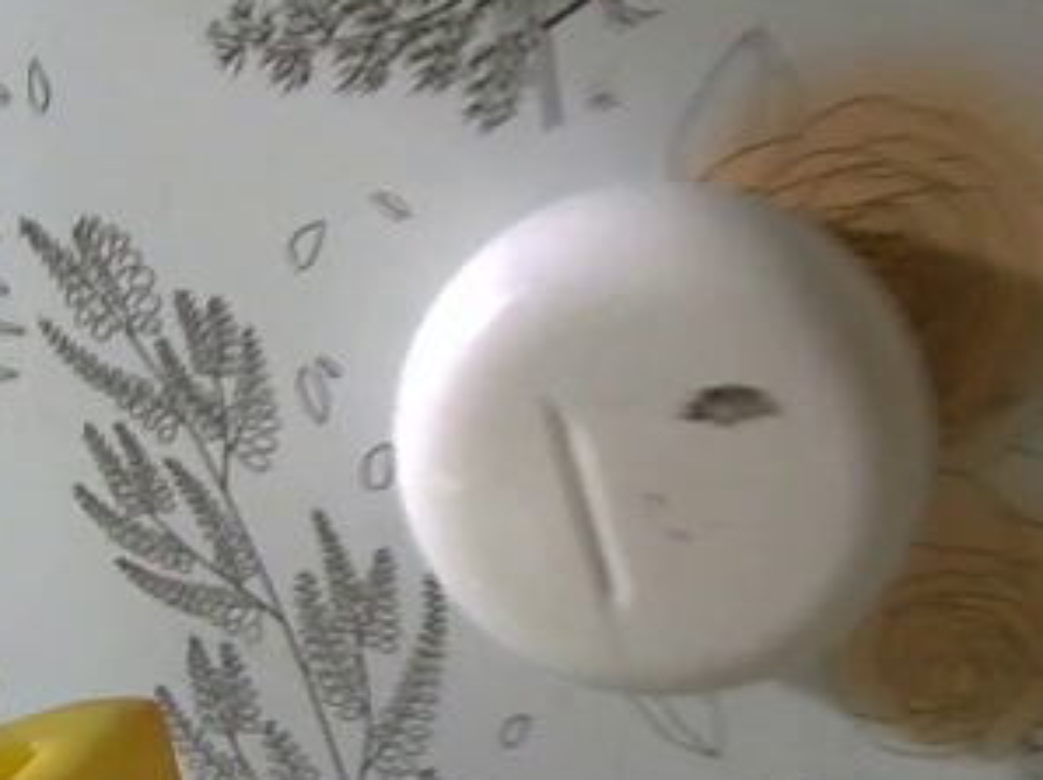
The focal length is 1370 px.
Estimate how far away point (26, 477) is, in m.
0.145
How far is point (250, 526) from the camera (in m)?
0.146
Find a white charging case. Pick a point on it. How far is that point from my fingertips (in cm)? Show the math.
Where the fingertips would meet: at (657, 757), depth ≈ 9.3 cm
White charging case: at (659, 431), depth ≈ 11.6 cm
Forward = object depth - fingertip depth = 11.6 - 9.3 = 2.3 cm
Right of the fingertips ≈ 0.0 cm
Down from the fingertips ≈ -1.9 cm
Distance = √(forward² + right² + down²) = √(2.3² + 0.0² + (-1.9)²) = 3.0 cm
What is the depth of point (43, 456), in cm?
14.5
